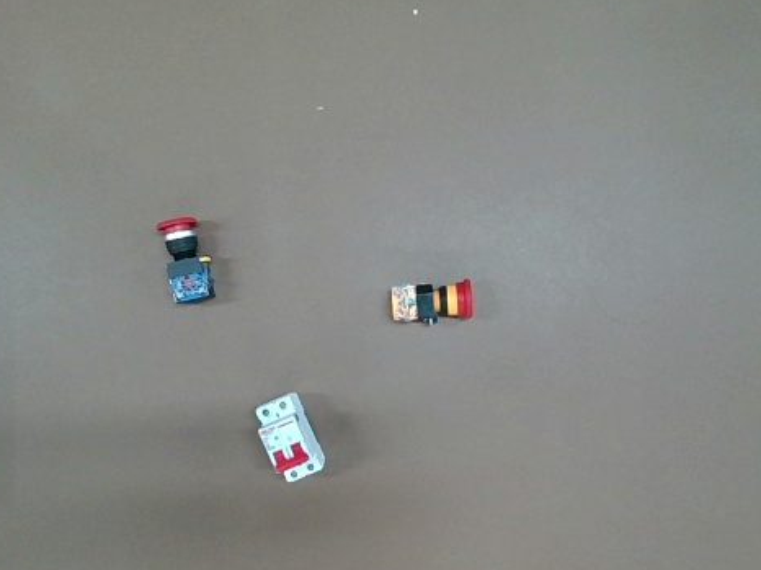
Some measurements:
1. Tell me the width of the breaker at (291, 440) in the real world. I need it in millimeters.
about 47 mm
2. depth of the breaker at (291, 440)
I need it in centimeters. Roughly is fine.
about 57 cm
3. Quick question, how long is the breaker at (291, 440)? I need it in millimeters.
about 78 mm
